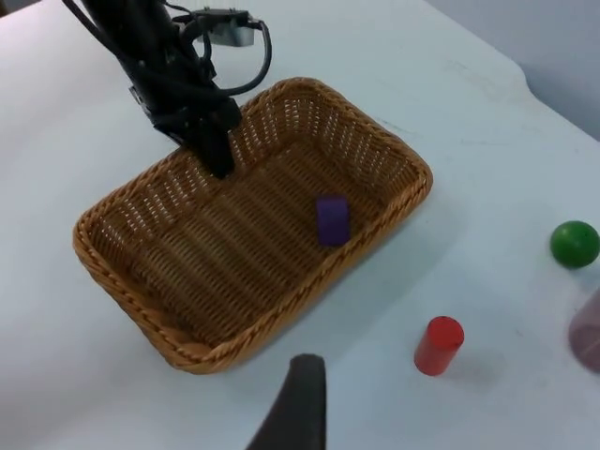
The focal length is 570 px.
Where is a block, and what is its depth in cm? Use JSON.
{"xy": [330, 220], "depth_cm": 54.2}
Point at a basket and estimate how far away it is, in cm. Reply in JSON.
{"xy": [394, 179], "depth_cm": 56.3}
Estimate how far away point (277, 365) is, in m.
0.50
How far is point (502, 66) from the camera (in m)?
0.71
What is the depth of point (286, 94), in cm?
59.7
